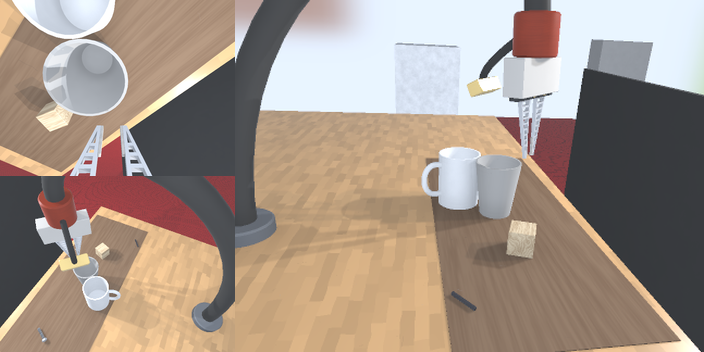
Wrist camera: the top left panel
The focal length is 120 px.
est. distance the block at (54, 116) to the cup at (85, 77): 90 millimeters
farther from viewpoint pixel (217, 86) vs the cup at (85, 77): pixel (217, 86)
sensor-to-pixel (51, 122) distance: 212 millimeters
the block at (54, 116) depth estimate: 207 millimeters
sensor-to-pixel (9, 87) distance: 221 millimeters
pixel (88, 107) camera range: 142 millimeters
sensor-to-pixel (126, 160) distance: 90 millimeters
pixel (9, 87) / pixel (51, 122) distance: 100 millimeters
